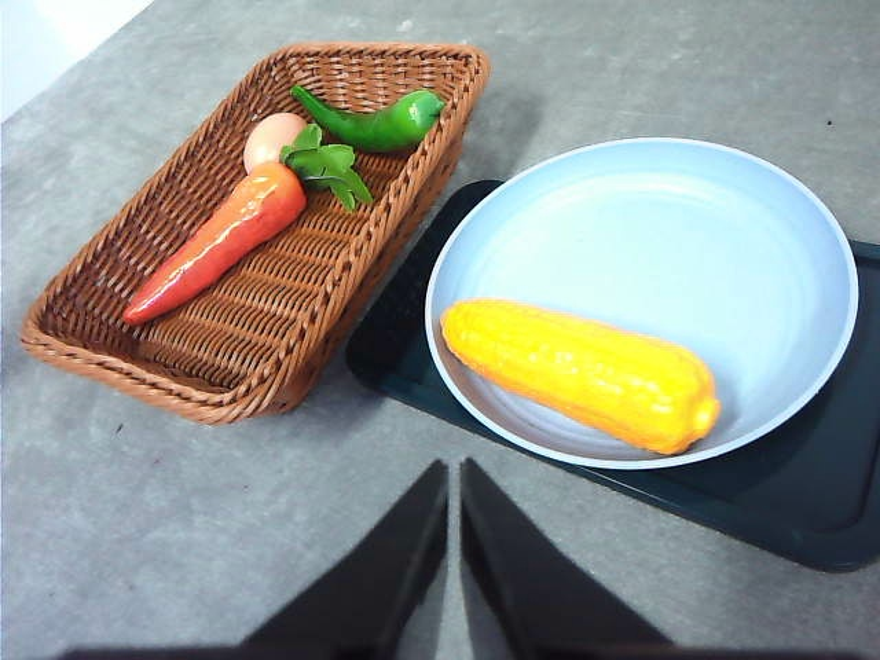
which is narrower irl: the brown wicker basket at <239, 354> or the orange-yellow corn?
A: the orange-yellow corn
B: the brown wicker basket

A

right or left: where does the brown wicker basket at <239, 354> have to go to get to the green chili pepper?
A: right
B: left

A

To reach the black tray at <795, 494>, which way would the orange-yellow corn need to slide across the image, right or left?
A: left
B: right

B

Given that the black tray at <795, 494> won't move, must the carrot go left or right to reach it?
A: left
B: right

B

